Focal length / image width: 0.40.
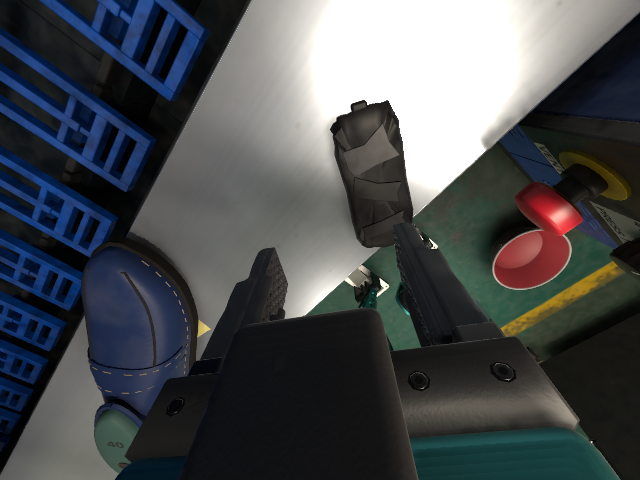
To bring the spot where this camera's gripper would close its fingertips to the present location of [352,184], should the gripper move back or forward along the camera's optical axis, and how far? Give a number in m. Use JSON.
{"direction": "forward", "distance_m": 0.045}

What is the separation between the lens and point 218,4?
0.376 m

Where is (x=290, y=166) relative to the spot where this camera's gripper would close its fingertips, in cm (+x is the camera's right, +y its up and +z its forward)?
(-3.3, 6.6, 5.2)

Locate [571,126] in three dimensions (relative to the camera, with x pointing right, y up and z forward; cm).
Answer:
(15.7, 7.1, 17.0)

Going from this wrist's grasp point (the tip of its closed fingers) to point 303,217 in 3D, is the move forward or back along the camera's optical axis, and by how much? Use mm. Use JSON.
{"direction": "forward", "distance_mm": 72}

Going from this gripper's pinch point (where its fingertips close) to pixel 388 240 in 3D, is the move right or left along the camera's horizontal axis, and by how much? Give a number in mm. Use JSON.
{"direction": "right", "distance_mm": 47}

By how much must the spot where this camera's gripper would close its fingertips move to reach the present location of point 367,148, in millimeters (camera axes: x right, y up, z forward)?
(23, 73, 31)

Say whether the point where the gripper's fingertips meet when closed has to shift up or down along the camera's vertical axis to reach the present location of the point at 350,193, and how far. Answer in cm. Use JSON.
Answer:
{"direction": "up", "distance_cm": 4.5}

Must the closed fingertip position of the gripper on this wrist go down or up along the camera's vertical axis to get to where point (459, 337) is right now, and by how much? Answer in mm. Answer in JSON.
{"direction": "down", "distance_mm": 18}

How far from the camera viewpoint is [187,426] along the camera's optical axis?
6.4 centimetres

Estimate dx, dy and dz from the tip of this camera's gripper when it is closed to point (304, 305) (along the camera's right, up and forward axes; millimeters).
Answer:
(-26, -57, 119)

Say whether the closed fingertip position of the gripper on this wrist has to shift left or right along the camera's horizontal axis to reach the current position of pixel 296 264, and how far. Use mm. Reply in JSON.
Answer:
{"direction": "left", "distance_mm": 32}

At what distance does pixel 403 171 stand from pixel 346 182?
4.1 cm

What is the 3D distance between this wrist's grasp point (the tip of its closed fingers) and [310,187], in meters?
0.080

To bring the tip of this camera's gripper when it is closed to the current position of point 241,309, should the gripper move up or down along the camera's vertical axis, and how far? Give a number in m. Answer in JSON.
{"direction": "down", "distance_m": 0.019}

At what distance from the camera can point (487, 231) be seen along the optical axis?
112.2 cm

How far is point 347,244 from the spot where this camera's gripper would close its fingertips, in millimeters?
84

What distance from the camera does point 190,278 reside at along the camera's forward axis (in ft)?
0.873

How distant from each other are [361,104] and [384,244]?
108 millimetres

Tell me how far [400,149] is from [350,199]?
0.162 ft
